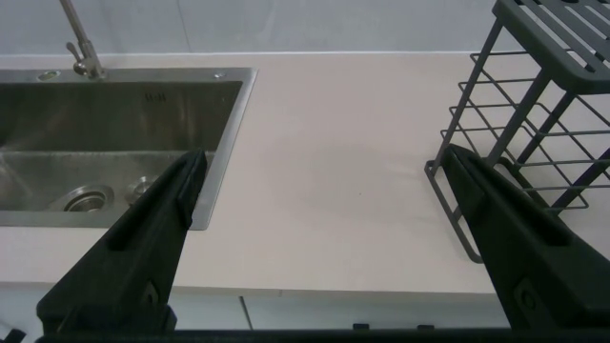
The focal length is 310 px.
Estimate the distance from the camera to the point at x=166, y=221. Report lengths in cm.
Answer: 9.0 cm.
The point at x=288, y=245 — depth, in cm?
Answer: 34.1 cm.
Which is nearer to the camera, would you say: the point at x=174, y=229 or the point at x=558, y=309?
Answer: The point at x=558, y=309.
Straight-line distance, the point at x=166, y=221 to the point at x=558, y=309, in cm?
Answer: 10.1 cm.
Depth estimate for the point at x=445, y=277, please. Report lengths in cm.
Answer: 31.3 cm.
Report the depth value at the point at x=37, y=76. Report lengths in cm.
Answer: 63.3 cm.
